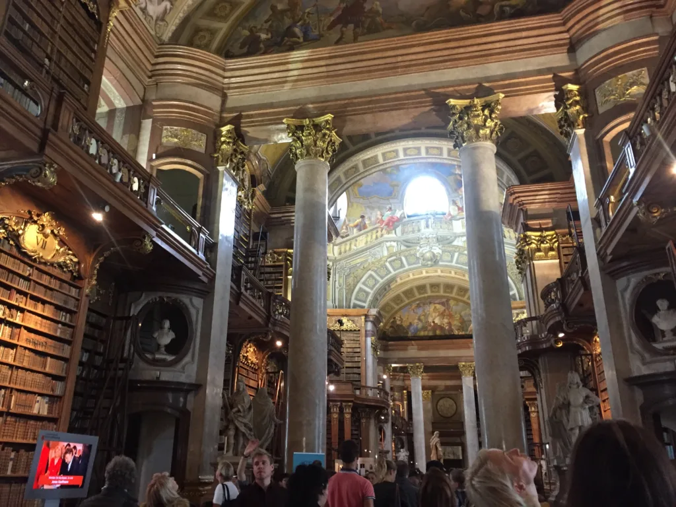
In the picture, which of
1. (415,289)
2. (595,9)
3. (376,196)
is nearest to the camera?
(595,9)

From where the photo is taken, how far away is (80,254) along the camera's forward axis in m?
7.50

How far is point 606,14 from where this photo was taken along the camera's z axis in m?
9.59

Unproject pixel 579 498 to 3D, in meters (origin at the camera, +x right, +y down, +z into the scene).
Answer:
(0.51, 0.51, 1.14)

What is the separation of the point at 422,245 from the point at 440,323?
6.11m

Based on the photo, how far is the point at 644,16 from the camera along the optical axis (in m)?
9.31

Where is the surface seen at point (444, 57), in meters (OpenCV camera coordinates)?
(2.06, -3.79, 10.52)

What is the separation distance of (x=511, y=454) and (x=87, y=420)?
24.5 feet

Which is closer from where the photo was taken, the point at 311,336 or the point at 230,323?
the point at 311,336

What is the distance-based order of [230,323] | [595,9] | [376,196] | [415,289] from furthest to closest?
1. [415,289]
2. [376,196]
3. [230,323]
4. [595,9]

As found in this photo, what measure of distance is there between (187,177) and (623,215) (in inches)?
308

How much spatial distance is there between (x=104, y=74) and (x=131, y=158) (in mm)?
3518

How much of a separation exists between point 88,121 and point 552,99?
8127 millimetres

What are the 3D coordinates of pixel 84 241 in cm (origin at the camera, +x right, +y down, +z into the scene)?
(-350, -16, 752)

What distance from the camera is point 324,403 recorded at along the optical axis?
29.9ft

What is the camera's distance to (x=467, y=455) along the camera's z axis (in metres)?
26.4

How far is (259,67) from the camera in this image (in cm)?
1129

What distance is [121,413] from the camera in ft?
26.7

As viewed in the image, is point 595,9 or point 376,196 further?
point 376,196

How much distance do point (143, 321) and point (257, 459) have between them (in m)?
6.86

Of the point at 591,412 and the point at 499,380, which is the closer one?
the point at 499,380

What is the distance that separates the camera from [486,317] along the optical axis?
8609 millimetres

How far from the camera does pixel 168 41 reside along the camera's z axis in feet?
36.4
